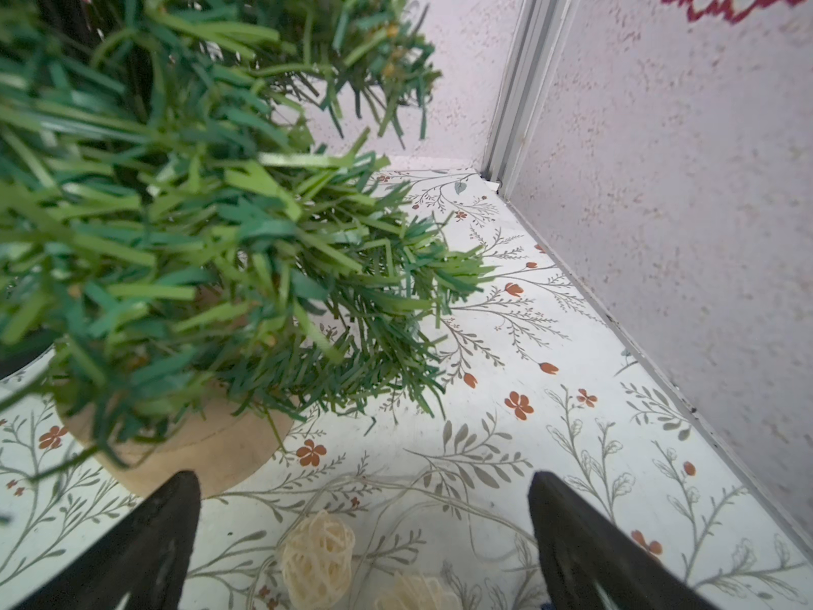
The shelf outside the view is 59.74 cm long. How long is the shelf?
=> 59.74 cm
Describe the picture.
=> An artificial green tree on a round tan base stands on a white surface with a floral pattern, beside speckled pale walls, with woven string-light balls and two dark gripper fingers in the foreground.
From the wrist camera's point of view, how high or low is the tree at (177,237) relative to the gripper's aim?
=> up 65 mm
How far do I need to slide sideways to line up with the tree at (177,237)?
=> left 43 mm
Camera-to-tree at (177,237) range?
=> 77 mm
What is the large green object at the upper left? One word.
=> Tree
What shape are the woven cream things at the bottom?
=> Roughly round, like balls
